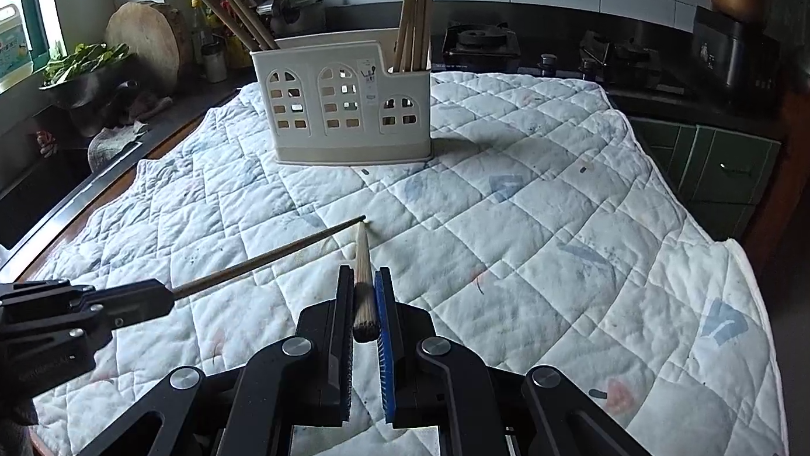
### More than 30 centimetres wide: is that true of the cream plastic utensil holder?
no

### What's the range from the camera to the pressure cooker?
around 94.8 centimetres

### How far from the camera would you say the white quilted cloth is?
around 27.7 centimetres

